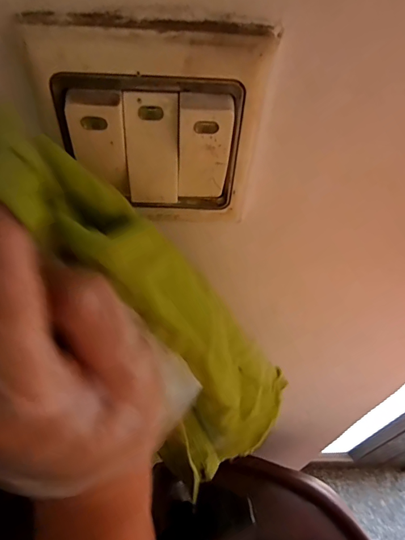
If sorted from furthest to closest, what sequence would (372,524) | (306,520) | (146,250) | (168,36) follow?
(372,524) > (306,520) > (146,250) > (168,36)

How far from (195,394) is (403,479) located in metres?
1.344

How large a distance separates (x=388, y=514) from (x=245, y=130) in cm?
137.4

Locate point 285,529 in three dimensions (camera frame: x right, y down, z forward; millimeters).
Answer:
(93, 291, 451)

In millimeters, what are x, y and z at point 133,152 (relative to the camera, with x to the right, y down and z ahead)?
(-27, -45, 154)

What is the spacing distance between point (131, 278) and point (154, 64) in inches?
2.88

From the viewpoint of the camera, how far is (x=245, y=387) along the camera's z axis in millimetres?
220

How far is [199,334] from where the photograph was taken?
0.180 metres

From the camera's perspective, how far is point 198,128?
5.76 inches

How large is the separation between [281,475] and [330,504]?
0.069 meters

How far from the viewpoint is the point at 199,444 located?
0.852 feet

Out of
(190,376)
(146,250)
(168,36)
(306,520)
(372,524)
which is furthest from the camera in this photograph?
(372,524)

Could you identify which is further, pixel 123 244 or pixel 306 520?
pixel 306 520

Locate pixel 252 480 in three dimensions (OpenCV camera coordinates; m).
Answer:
(0.057, 0.238, 0.456)

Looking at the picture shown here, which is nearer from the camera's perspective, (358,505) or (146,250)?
(146,250)

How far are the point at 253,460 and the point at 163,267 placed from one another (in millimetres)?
379

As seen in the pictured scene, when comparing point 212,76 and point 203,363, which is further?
point 203,363

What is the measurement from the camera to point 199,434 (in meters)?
0.258

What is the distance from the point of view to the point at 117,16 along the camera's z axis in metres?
0.129

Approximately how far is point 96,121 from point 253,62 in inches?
2.29

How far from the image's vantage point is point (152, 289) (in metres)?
0.156

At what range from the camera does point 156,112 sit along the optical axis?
0.477ft

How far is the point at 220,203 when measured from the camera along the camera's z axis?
0.183m
